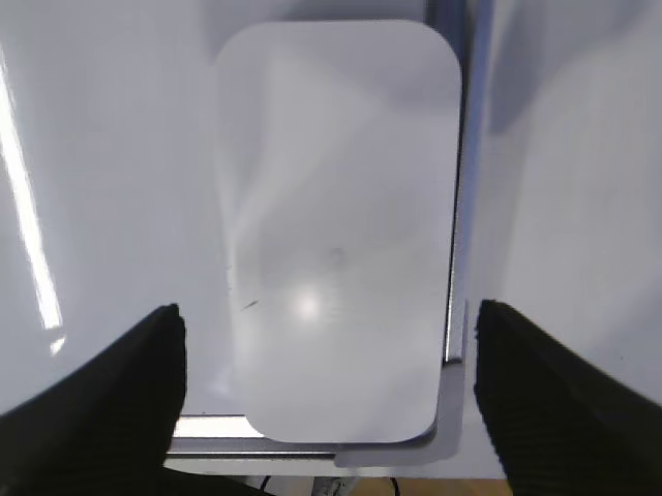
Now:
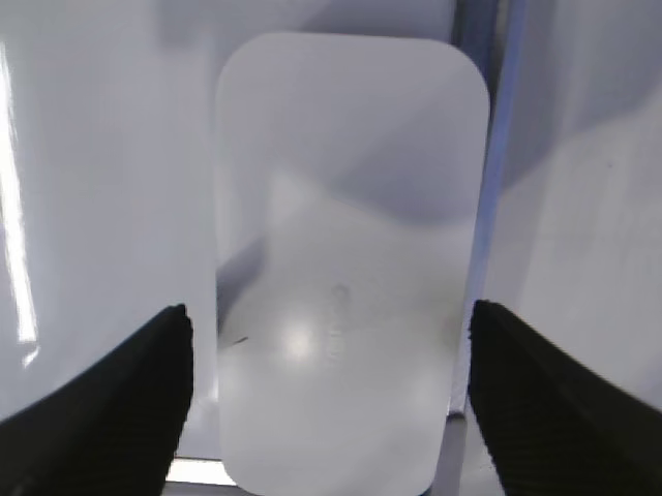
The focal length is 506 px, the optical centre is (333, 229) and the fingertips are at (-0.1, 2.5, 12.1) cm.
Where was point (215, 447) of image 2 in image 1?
[237, 404]
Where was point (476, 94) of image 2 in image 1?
[448, 69]
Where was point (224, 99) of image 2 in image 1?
[219, 89]
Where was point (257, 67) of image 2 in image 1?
[247, 58]
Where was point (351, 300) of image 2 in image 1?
[346, 261]
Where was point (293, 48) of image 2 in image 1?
[279, 38]
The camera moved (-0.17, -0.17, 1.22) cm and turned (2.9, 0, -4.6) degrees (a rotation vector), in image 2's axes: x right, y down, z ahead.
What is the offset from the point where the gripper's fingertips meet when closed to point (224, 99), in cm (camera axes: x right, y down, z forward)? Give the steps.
Same point in image 1: (219, 89)
Lens distortion: small
Without the rotation = (219, 89) rotated by (-2.9, 0, 4.6) degrees = (231, 108)
Parallax in y = 108 - 99 = 9 px, too small to triangulate
Depth ≈ 12.0 cm
Right of the camera = (x - centre x) · depth / focal length = (224 - 333) · 12.0 / 506 = -2.6 cm
Down from the camera = (y - centre y) · depth / focal length = (99 - 229) · 12.0 / 506 = -3.1 cm
From the fingertips = (right, down, depth) - fingertips = (-2.6, -3.1, 12.0) - (-0.1, 2.5, 12.1) = (-2.5, -5.6, -0.1) cm
Between the fingers? no
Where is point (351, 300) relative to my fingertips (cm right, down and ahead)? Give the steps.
Same point in image 1: (346, 261)
Lens distortion: small
Without the rotation = (346, 261) rotated by (-2.9, 0, 4.6) degrees = (342, 288)
Parallax in y = 288 - 300 = -12 px
Pixels from centre = 288 - 229 = 59 px
Depth = (focal length · move down - pixels from centre · move ahead) / parallax = (506 · (-0.17) - 59 · 1.22) / (-12) = (-86.02 - 71.98) / (-12) = -158 / (-12) = 13.2 cm
Right of the camera = (x - centre x) · depth / focal length = (351 - 333) · 13.2 / 506 = 0.5 cm
Down from the camera = (y - centre y) · depth / focal length = (300 - 229) · 13.2 / 506 = 1.9 cm
From the fingertips = (right, down, depth) - fingertips = (0.5, 1.9, 13.2) - (-0.1, 2.5, 12.1) = (0.6, -0.6, 1.1) cm
Between the fingers? maybe
